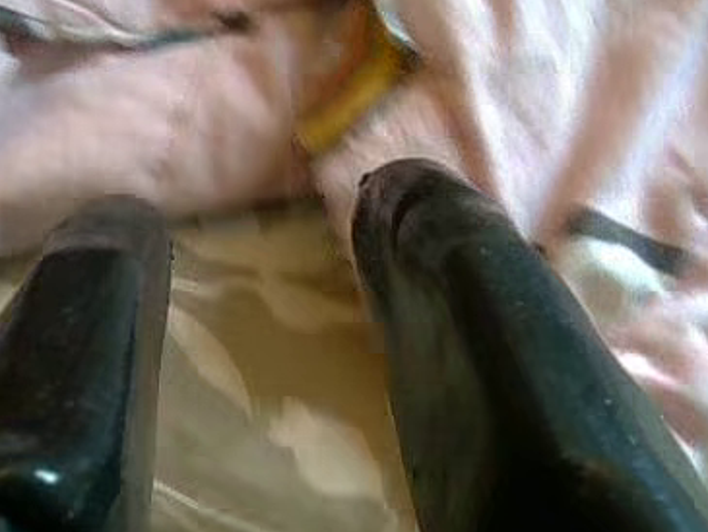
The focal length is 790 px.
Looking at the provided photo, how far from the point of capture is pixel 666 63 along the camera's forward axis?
28.4 centimetres

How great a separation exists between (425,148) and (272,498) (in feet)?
0.404

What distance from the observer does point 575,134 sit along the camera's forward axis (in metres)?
0.273

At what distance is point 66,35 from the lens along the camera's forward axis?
0.272 metres

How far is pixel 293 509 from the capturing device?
0.252 metres

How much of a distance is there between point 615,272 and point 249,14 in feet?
0.521

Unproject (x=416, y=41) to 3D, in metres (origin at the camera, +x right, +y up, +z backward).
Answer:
(0.019, 0.070, -0.250)

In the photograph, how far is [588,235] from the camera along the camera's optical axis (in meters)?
0.269

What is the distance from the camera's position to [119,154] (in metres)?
0.261

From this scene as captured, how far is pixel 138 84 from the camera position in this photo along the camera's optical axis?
27.2 cm

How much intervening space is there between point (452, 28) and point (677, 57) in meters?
0.088

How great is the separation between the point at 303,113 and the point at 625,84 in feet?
0.365

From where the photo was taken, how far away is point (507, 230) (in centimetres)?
7.8

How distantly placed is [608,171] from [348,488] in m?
0.137

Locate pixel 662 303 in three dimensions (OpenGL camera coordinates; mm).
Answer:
(101, -13, -273)

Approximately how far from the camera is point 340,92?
257 mm

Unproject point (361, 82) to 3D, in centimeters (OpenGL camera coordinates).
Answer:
(0.2, 5.9, -25.5)

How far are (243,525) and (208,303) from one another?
0.252 ft
